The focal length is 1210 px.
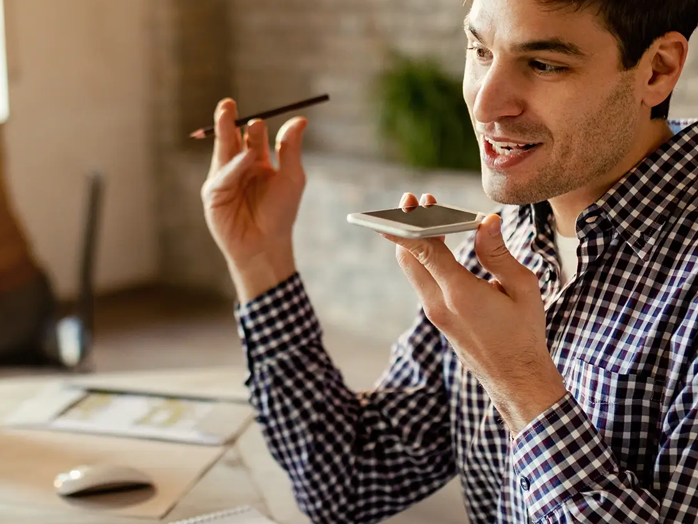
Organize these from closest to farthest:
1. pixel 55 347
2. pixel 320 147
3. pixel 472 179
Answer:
pixel 55 347
pixel 472 179
pixel 320 147

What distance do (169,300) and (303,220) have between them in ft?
2.58

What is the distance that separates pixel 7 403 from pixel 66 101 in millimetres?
3429

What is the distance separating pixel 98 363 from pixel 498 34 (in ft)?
10.9

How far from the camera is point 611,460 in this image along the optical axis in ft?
3.48

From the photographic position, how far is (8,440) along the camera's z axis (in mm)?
1656

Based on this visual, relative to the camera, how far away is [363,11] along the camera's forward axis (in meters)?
5.00

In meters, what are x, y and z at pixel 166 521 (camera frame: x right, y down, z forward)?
(-0.22, 0.31, 1.42)

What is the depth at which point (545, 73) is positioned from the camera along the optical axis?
1179mm

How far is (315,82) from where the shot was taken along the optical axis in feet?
17.2

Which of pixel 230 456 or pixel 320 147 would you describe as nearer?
pixel 230 456

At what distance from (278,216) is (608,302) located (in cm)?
45

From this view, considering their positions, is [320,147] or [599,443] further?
[320,147]

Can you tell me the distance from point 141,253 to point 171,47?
937mm

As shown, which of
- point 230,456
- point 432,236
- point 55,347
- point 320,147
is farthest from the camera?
point 320,147

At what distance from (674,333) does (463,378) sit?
0.34 m

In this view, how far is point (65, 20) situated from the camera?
498 cm

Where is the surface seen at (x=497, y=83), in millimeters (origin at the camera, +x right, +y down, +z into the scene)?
(140, -170, 1178)

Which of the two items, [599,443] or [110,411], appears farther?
[110,411]

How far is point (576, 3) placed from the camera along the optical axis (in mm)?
1151

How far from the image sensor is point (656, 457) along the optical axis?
44.6 inches

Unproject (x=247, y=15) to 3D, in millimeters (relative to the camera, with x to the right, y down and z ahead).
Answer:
(-453, -1103, 5394)

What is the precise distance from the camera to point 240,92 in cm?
549
